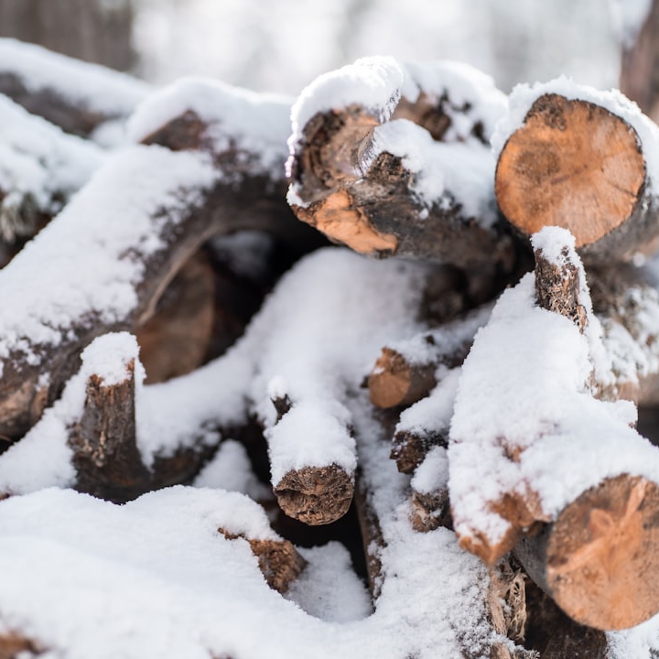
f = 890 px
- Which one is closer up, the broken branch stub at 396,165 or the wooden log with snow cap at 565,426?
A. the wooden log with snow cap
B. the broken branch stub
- A.
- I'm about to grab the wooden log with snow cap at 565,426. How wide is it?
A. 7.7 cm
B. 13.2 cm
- B.
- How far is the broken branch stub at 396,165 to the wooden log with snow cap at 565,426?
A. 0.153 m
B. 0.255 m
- B.
